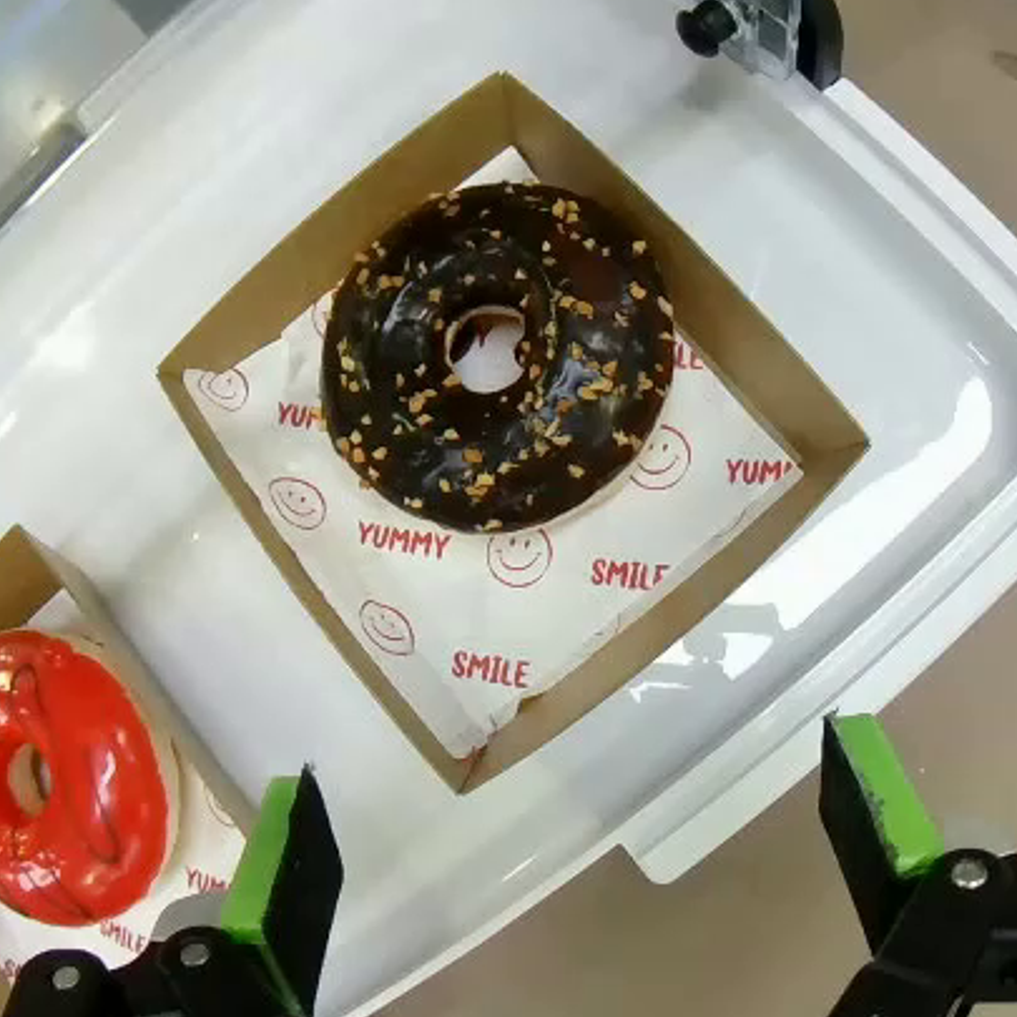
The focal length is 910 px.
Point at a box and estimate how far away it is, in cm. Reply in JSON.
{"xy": [495, 116], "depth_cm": 24.3}
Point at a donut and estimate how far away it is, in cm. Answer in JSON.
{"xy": [468, 460], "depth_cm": 21.2}
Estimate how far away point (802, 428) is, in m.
0.227
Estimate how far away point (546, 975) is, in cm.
23.1
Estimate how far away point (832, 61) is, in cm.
21.5
